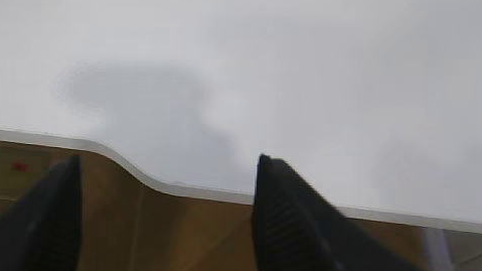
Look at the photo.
Is the curved cut-out located at 141,173 sitting left or right of the fingertips?
Answer: Looks like left.
Along the approach vector, what's the offset from the TCP to the curved cut-out located at 141,173, in centimeters?
Answer: 17.7 cm in the pointing direction.
